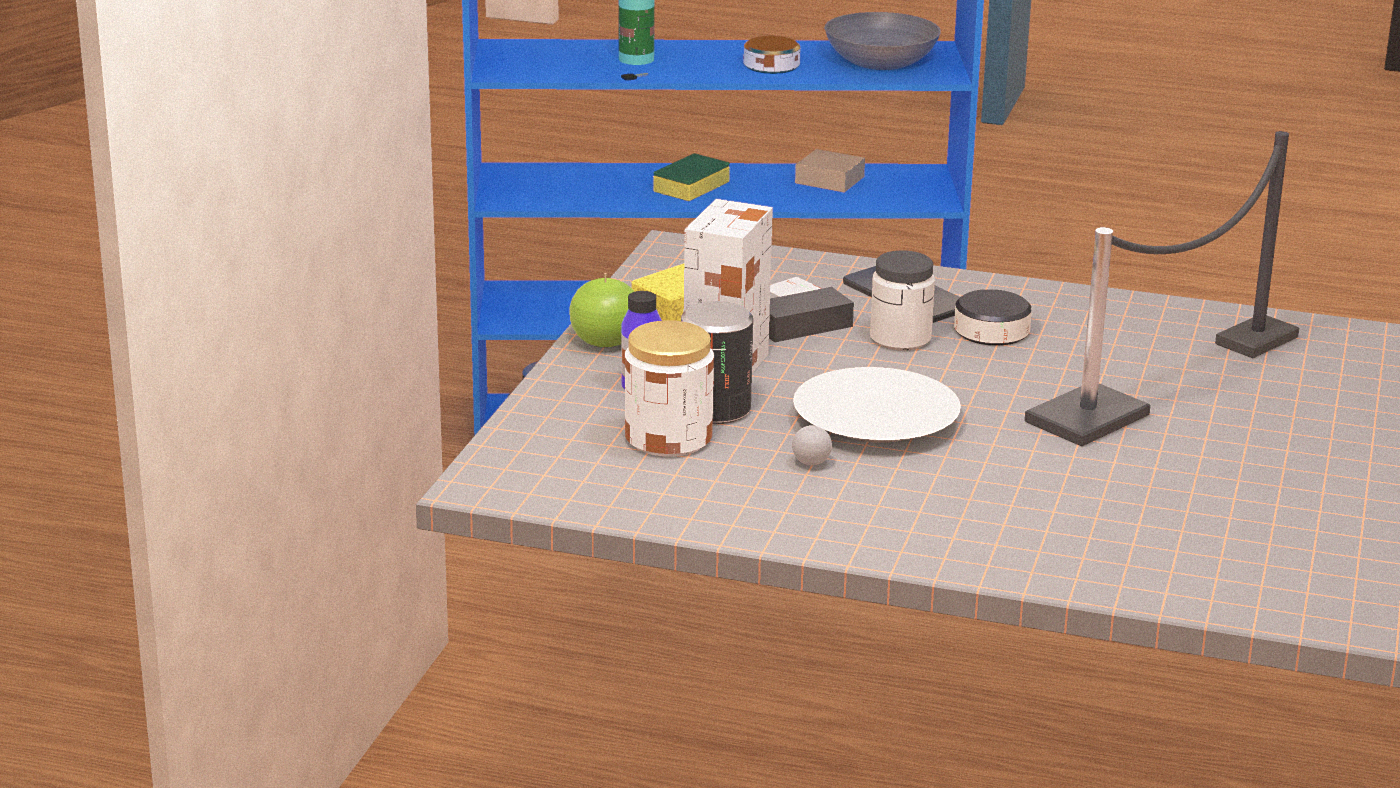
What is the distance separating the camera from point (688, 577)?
3.576 m

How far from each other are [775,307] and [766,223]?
155 mm

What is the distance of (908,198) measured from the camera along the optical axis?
3.804 meters

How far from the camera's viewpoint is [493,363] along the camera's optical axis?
13.863 feet

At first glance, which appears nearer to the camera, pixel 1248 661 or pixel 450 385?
pixel 1248 661

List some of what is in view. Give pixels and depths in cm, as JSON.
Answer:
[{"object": "can", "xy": [992, 317], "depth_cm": 272.9}, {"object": "ball", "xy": [812, 445], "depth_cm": 245.2}]

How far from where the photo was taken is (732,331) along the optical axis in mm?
2511

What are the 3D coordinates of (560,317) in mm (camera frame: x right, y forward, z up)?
(-219, 3879, 120)

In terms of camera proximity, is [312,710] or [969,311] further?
[312,710]

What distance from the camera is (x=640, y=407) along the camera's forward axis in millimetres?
2470

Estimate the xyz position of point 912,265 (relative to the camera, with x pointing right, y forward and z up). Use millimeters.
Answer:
(232, 2700, 140)

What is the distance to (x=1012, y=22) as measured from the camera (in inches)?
207.81

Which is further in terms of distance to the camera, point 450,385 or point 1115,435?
point 450,385

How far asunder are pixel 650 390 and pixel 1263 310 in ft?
2.415

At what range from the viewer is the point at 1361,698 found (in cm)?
331.0

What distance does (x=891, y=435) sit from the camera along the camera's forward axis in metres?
2.530

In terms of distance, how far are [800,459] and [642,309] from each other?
0.830ft

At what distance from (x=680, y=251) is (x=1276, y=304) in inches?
73.41
